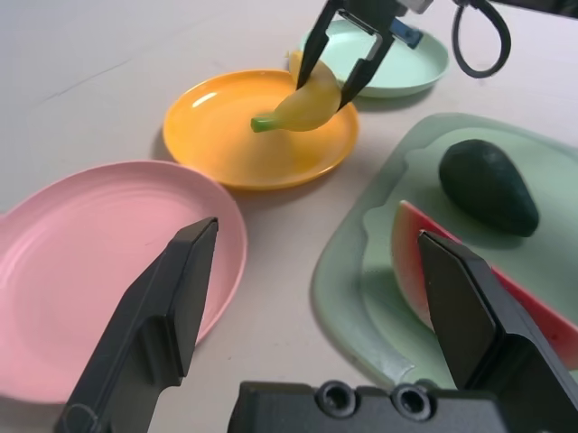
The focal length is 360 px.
does the banana located at <307, 104> exceed 20 centimetres in distance from the camera
Write 1 for yes and 0 for no.
1
Is pixel <344, 355> less than 60 centimetres out from the lens? Write 1 for yes and 0 for no.
1
am i right that pixel <103, 138> is further from camera than pixel <282, 218>
Write 1 for yes and 0 for no.
1
camera to pixel <21, 140> distance pls
Round it. Say it as you would aloud.
Thirty-eight centimetres.
Not the pixel distance, the real one: how far is pixel <282, 218> from the banana located at <307, 104>? Round it. Say it as you would aloud.
Ten centimetres.
How far does pixel <509, 129> lie from the point of view of this shot? Round it. Say it as you would aloud.
Thirty-nine centimetres.
